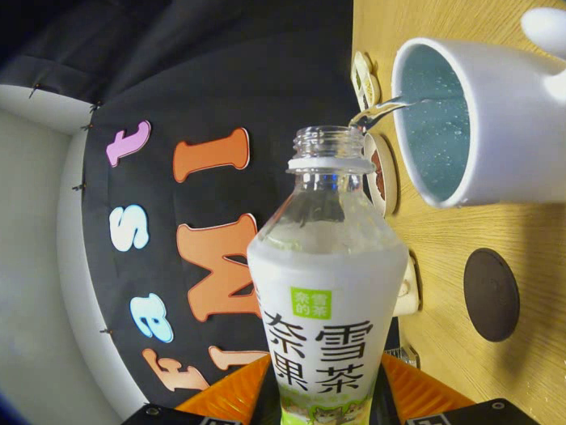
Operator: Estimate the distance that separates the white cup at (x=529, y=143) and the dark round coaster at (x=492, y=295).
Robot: 19.2 centimeters
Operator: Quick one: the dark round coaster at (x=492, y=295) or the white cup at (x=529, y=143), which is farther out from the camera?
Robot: the dark round coaster
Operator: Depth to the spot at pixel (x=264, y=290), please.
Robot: 8.6 centimeters
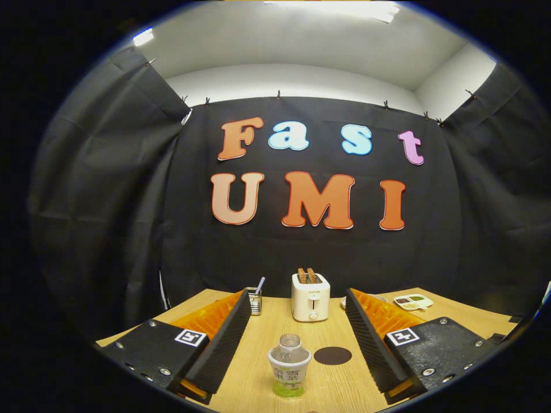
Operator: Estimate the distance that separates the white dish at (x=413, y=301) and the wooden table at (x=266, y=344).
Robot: 58.3 centimeters
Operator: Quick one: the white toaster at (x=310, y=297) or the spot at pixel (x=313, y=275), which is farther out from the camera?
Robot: the spot at pixel (x=313, y=275)
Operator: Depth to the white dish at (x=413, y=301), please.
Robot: 49.2 centimeters
